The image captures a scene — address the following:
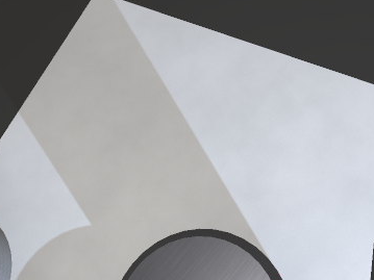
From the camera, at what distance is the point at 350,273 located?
0.973 feet

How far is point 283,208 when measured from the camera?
0.32 m

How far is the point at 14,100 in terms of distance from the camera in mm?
400

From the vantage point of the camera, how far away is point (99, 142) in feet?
1.21

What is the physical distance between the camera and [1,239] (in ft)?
1.15

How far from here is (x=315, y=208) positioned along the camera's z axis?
12.42 inches

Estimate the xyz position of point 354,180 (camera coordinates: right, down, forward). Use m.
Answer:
(0.104, 0.025, 0.316)

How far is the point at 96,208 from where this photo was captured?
351 mm

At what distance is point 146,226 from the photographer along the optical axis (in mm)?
338

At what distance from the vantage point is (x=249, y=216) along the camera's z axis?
324 mm
